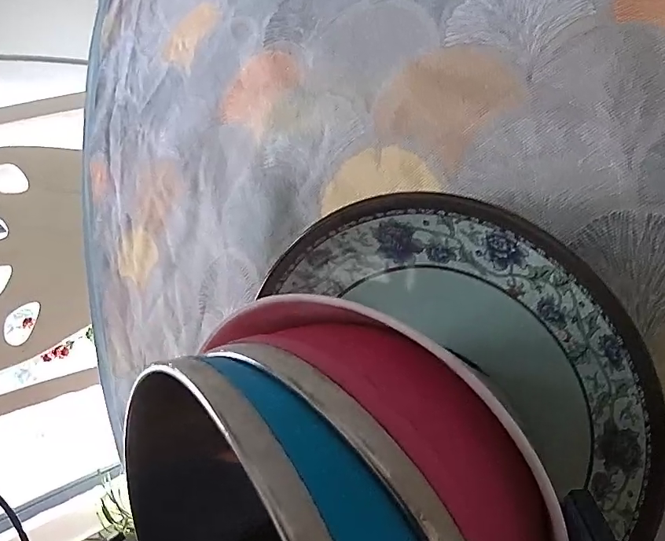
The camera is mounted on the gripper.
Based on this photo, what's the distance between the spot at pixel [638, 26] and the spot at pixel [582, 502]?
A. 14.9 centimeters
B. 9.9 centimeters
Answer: A
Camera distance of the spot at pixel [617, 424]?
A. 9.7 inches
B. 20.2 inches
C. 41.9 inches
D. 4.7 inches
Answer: D
